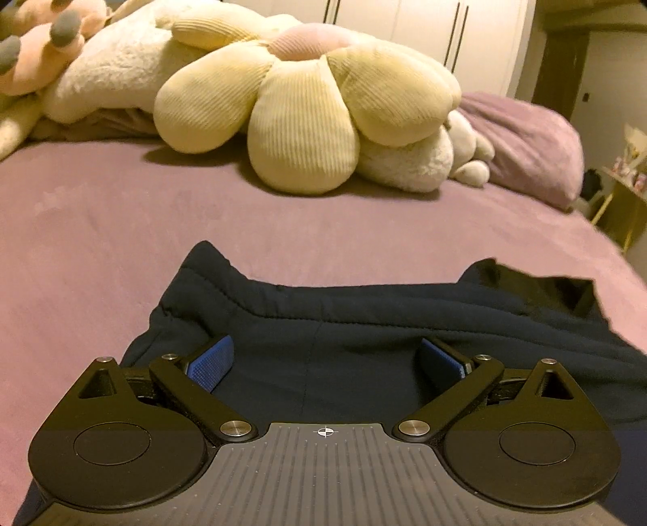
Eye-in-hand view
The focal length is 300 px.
Depth-wise, the yellow flower cushion located at (307, 109) exceeds the purple bed located at (101, 227) by 0.095 meters.
Depth-wise, point (531, 235) exceeds point (314, 446) by 0.340 meters.
Depth-wise, point (400, 229) exceeds the dark navy garment located at (324, 324) by 0.188 meters.
The camera is separated from point (280, 311) by 0.146 meters.
Between point (463, 48) and point (99, 90), the one that comes first in depth is point (99, 90).
